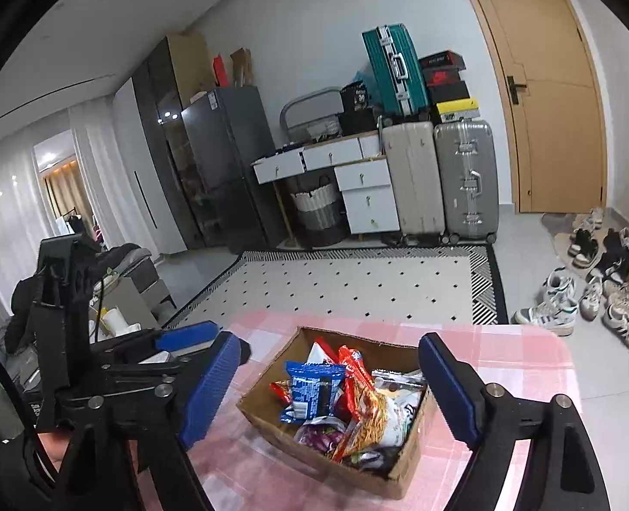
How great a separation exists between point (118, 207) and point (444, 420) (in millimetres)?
3526

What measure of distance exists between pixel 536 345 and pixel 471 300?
0.842 meters

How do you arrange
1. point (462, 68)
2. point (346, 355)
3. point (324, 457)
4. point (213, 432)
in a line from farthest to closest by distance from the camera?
point (462, 68)
point (213, 432)
point (346, 355)
point (324, 457)

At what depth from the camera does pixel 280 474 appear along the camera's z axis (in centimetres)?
24.0

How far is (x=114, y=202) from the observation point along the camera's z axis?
2498 millimetres

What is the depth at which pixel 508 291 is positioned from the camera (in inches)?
38.82

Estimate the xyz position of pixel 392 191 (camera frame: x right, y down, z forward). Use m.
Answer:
(0.472, -0.396, 1.550)

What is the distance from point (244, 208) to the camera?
1.997m

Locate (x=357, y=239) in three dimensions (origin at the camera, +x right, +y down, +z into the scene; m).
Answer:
(0.318, -0.115, 1.930)

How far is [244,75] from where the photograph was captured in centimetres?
179.8

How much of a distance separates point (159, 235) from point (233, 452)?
124.81 inches

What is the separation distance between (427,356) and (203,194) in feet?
8.112

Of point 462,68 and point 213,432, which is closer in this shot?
point 213,432

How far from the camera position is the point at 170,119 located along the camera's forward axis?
1959 millimetres

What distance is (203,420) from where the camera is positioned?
0.068m

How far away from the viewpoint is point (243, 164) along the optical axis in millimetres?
1829

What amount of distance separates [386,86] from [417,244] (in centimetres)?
100.8

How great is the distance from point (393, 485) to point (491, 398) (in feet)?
0.559

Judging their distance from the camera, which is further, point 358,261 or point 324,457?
point 358,261

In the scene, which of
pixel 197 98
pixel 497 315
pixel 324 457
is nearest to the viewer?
pixel 324 457

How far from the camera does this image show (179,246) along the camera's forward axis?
2.792m

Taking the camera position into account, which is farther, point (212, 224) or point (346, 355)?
point (212, 224)

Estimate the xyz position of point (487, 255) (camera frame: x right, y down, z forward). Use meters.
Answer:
(0.985, -0.009, 1.291)
